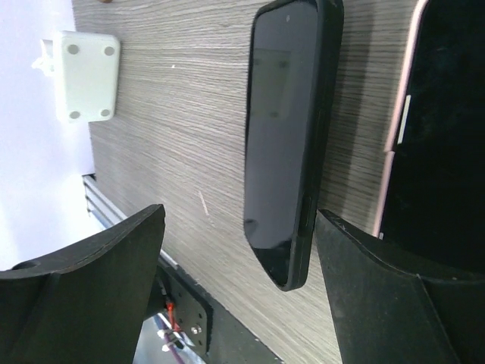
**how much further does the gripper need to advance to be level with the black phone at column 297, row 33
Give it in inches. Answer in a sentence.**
Only counting the approach direction, the black phone at column 297, row 33 is forward of the fingertip plane by 2.3 inches.

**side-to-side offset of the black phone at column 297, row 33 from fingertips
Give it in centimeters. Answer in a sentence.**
The left-right offset of the black phone at column 297, row 33 with respect to the end effector is 2.7 centimeters to the right.

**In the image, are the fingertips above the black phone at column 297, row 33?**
No.

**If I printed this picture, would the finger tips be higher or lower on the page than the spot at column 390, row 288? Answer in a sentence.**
The finger tips are higher in the picture.

